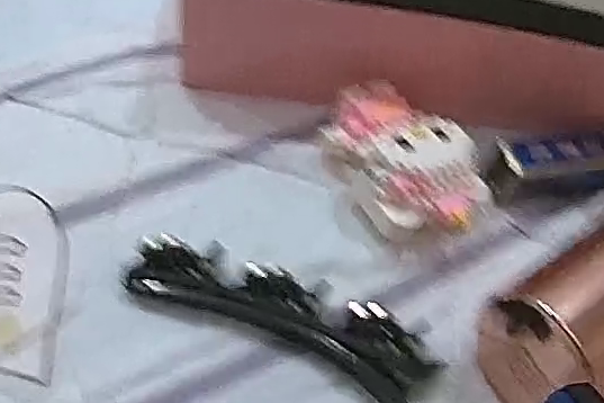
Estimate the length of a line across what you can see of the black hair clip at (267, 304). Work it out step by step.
Real size ~ 8.9 cm
Opposite edges: (142, 242), (421, 382)
Size in pixels = sqrt((421 - 142)**2 + (382 - 242)**2) = 312 px
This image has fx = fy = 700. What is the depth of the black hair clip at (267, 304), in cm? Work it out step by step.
Distance from the camera = focal length * real size / size in pixels = 700 * 8.9 / 312 = 20.0 cm
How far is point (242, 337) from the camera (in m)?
0.194
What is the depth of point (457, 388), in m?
0.189
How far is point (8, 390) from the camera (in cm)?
17.8
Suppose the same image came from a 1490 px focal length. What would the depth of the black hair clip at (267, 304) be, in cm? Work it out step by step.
Distance from the camera = focal length * real size / size in pixels = 1490 * 8.9 / 312 = 42.5 cm
